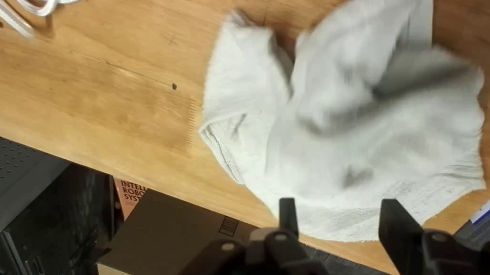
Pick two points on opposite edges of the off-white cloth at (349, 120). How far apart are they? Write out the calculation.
Actual size: about 21.5 cm
Endpoints: (202, 122), (483, 120)
Size in pixels = sqrt((483 - 202)^2 + (122 - 120)^2) = 281 px
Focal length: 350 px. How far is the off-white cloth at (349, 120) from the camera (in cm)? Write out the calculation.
Distance from the camera = focal length * actual size / size in pixels = 350 * 21.5 / 281 = 26.8 cm
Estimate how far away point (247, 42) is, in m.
0.243
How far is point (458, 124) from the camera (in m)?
0.243
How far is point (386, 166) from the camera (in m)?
0.263
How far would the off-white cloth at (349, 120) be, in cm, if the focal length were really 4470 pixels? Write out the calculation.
Distance from the camera = focal length * actual size / size in pixels = 4470 * 21.5 / 281 = 342.0 cm
